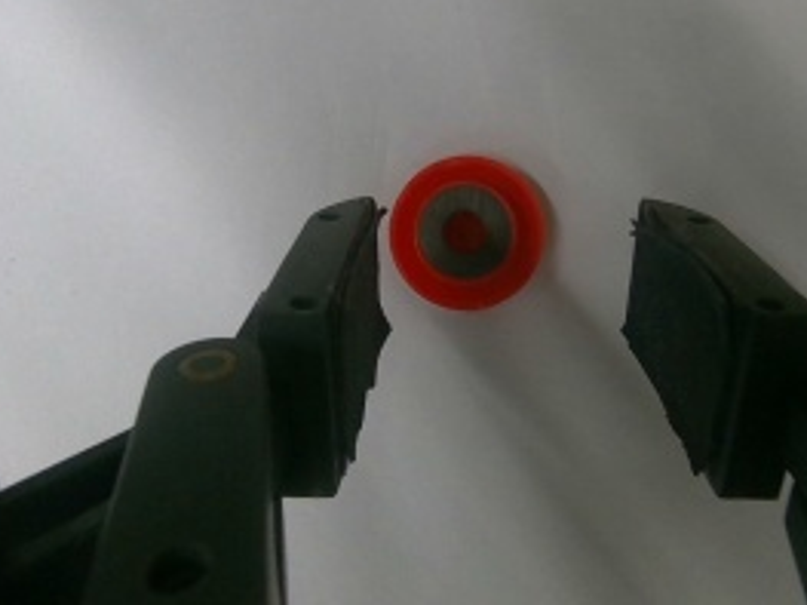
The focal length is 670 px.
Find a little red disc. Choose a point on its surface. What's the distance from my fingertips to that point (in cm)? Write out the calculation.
Where the fingertips would meet: at (505, 287), depth ~ 11.2 cm
Little red disc: at (471, 225), depth ~ 12.7 cm
Forward = object depth - fingertip depth = 12.7 - 11.2 = 1.5 cm
Right of the fingertips ~ -0.5 cm
Down from the fingertips ~ -1.1 cm
Straight-line distance = sqrt(forward**2 + right**2 + down**2) = sqrt(1.5**2 + (-0.5)**2 + (-1.1)**2) = 1.9 cm
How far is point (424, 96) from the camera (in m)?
0.134
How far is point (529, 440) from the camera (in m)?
0.130
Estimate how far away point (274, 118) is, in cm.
13.7
